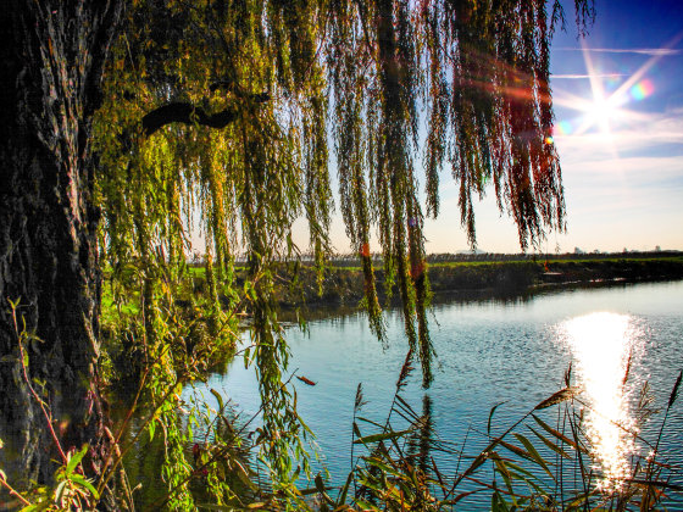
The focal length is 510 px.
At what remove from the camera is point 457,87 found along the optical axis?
10.0ft

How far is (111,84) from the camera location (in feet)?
7.51

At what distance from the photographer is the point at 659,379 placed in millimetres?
8589

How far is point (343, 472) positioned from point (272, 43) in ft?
14.2

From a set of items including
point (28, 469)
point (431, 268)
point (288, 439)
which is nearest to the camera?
point (28, 469)

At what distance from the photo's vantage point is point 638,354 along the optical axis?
10532 millimetres

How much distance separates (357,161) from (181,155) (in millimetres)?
1067

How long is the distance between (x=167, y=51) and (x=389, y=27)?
1.34 metres

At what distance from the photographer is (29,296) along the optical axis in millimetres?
1650

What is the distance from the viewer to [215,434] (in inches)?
86.1

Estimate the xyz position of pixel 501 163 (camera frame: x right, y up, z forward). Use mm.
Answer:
(905, 519, 2906)

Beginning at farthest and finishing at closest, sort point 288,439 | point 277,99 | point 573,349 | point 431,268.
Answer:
point 431,268 > point 573,349 > point 277,99 > point 288,439

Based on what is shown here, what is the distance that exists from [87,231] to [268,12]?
1893 mm

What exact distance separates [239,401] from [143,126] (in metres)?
5.96

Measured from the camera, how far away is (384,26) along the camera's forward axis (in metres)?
3.03

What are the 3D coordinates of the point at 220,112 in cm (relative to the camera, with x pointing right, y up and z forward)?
(-62, 74, 262)

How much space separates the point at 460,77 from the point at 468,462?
14.0 feet

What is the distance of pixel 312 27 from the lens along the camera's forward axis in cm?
316

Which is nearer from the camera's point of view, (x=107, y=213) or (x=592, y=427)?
(x=107, y=213)

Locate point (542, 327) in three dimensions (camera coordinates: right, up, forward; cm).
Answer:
(541, -193, 1392)

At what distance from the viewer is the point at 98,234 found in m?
2.06

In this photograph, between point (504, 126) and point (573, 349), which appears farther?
point (573, 349)

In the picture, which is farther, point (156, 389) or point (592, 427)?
point (592, 427)
